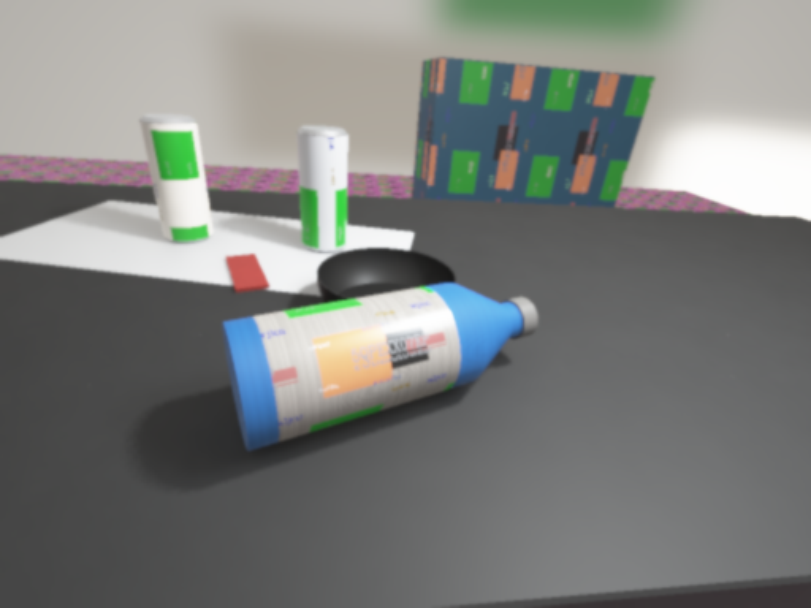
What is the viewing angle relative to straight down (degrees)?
62
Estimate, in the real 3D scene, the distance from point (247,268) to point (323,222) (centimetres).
9.8
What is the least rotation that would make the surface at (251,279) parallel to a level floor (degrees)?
1
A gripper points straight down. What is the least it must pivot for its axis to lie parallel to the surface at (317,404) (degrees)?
4
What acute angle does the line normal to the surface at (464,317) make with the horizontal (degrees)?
51
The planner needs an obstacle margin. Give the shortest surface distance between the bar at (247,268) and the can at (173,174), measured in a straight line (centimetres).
6.0
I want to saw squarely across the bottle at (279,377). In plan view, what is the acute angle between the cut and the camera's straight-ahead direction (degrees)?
28
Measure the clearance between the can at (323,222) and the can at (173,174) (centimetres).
10.9
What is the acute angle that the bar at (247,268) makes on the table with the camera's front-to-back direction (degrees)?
29
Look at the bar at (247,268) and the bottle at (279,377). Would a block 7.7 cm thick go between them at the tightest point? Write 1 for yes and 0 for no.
1
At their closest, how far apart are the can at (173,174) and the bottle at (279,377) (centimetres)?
28.4
